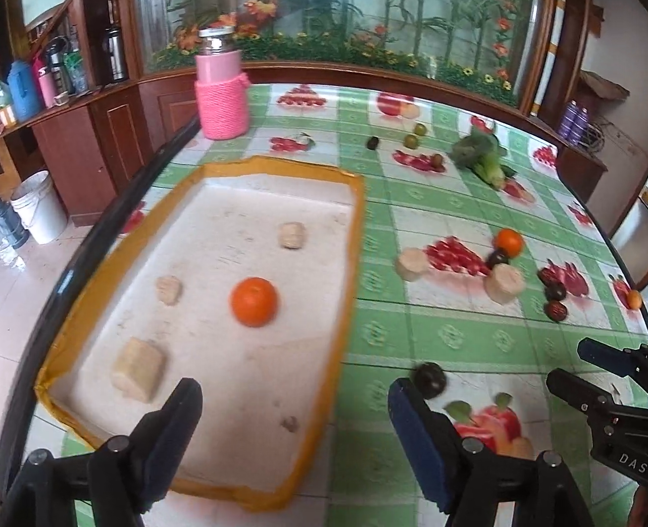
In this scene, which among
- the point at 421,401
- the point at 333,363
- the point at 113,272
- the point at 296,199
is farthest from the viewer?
the point at 296,199

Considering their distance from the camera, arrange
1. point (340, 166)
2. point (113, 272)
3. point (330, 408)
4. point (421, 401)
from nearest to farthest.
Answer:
point (421, 401) < point (330, 408) < point (113, 272) < point (340, 166)

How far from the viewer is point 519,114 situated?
1.10 metres

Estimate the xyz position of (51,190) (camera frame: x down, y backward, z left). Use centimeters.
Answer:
(-47.4, -114.3, 147.6)

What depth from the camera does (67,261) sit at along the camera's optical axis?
1.17 m

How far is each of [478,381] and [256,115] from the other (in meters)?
0.55

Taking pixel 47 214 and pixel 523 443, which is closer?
pixel 523 443

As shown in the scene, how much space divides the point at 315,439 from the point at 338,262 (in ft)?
0.55

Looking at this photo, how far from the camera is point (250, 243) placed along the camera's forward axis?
10.95 inches

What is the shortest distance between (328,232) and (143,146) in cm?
137.4

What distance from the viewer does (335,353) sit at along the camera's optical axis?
0.540ft

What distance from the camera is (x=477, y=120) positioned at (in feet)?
1.79

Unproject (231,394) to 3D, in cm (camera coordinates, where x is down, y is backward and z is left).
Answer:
(8.6, -18.0, 6.0)

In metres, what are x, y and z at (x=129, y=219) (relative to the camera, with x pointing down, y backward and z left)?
(-0.056, -0.291, 0.216)

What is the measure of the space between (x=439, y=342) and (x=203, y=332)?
186mm

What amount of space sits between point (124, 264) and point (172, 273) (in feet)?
0.15

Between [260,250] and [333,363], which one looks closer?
[333,363]

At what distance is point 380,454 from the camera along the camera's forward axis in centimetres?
16.3

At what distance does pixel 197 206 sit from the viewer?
30.9 centimetres

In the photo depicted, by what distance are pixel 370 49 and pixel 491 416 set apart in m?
1.33

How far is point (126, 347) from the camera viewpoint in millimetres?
163

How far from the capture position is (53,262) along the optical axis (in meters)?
1.16

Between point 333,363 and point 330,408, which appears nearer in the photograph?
point 333,363
